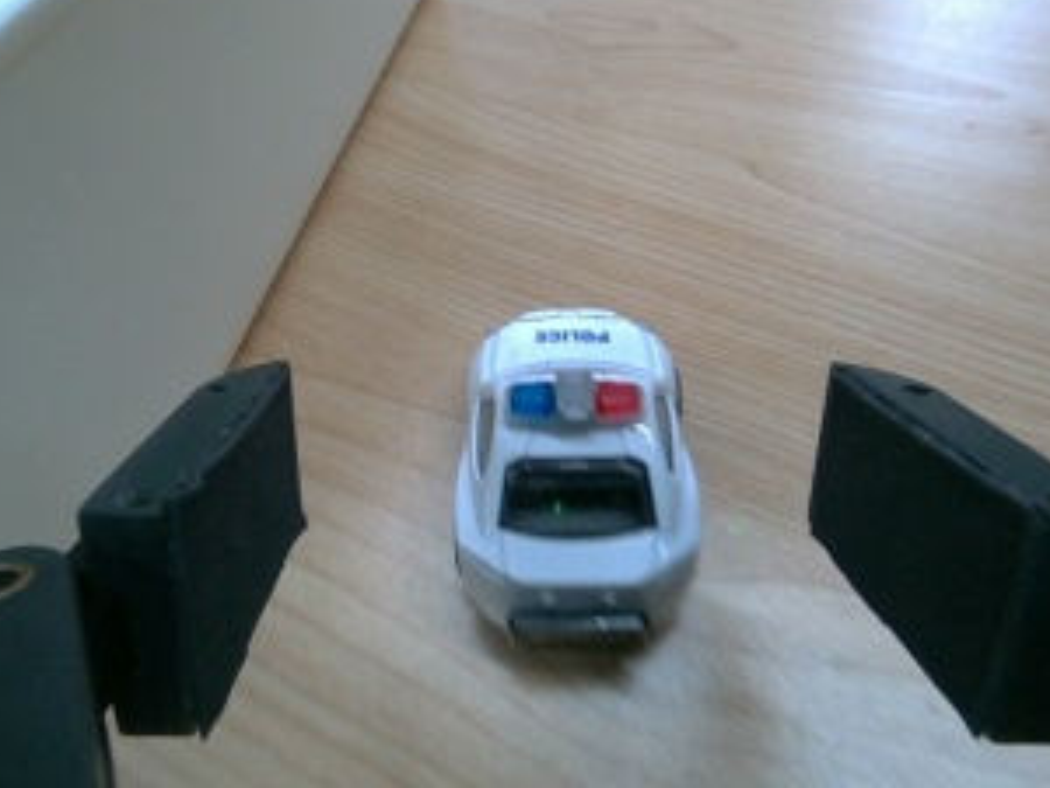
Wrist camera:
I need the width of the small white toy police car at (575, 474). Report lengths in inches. 1.5 inches
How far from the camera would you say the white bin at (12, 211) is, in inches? Depth: 4.0 inches.
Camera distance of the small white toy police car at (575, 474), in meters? 0.119 meters from the camera.
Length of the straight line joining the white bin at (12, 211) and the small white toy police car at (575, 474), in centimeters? ~8.9 centimeters
